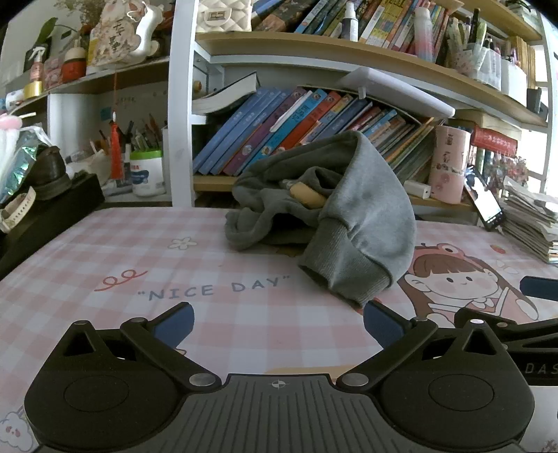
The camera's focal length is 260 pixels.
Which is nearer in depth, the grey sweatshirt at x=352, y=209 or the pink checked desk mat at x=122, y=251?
the grey sweatshirt

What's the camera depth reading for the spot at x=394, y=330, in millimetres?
about 95 mm

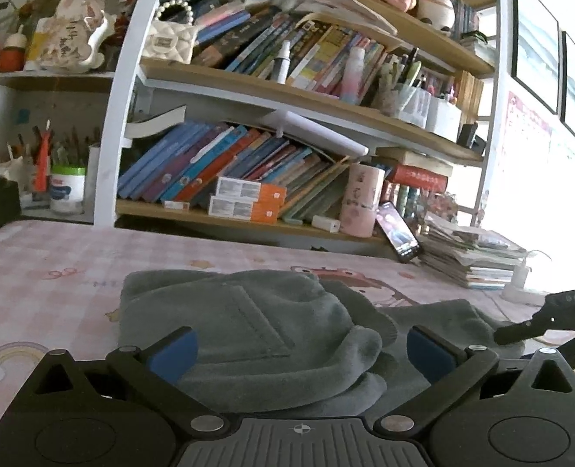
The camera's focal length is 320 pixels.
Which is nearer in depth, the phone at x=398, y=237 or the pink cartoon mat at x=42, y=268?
the pink cartoon mat

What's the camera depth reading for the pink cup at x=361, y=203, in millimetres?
about 710 mm

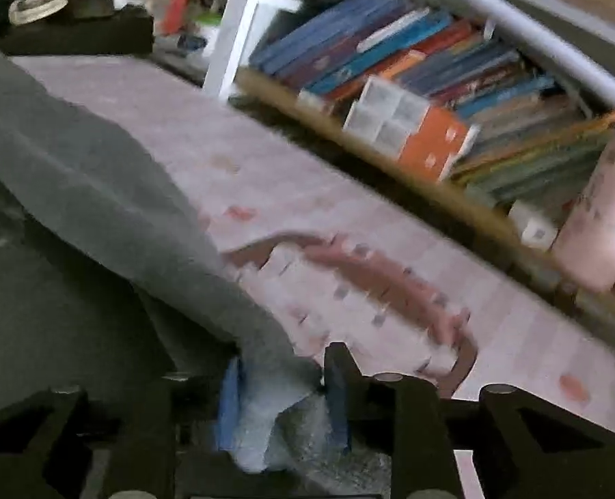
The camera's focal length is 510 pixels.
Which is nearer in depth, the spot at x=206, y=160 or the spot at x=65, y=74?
the spot at x=206, y=160

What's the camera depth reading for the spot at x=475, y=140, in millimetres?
about 605 mm

